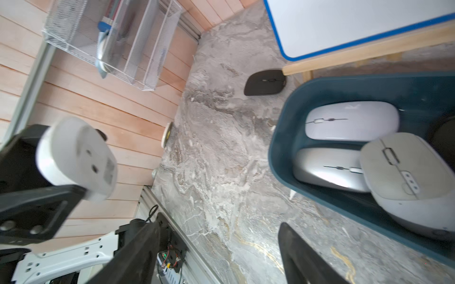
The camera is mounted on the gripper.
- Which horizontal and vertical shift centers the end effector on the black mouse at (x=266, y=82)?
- right 110 millimetres, then up 34 millimetres
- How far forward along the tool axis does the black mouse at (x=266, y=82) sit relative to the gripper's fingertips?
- 332 millimetres
